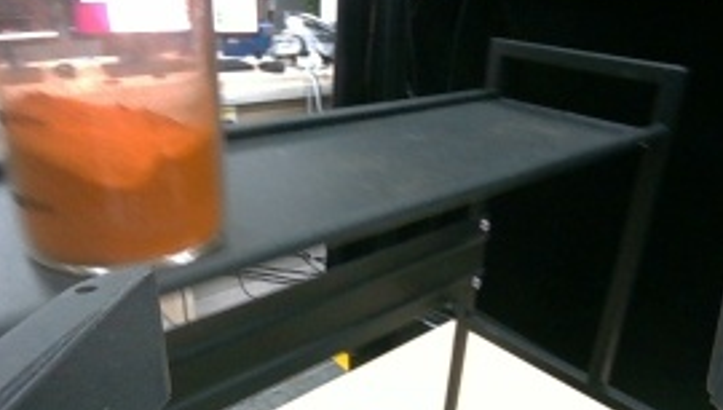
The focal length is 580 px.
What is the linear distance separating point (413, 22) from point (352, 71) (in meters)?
0.18

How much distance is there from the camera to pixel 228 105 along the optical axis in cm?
167.2

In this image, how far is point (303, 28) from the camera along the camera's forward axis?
6.877ft

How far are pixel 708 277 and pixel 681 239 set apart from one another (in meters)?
0.08

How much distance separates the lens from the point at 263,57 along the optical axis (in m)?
2.00

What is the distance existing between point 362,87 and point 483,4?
0.31 meters

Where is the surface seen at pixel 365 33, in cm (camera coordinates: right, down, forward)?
(1.0, -36.0, 125.0)

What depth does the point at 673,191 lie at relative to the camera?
1.00 meters

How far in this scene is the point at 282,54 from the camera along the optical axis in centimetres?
199.8

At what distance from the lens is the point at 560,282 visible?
114.9 centimetres

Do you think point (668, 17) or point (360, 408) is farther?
point (668, 17)

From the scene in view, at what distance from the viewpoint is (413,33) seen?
131.6 cm

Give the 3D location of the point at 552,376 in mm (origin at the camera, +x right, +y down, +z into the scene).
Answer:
(211, 188, 618)

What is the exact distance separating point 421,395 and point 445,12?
922 mm

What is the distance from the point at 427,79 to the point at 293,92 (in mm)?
578

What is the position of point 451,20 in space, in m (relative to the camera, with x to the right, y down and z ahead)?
(0.194, -0.395, 1.263)

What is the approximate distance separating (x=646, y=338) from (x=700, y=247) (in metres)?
0.20

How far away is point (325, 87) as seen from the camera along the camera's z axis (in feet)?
6.04

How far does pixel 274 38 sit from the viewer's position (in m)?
2.06
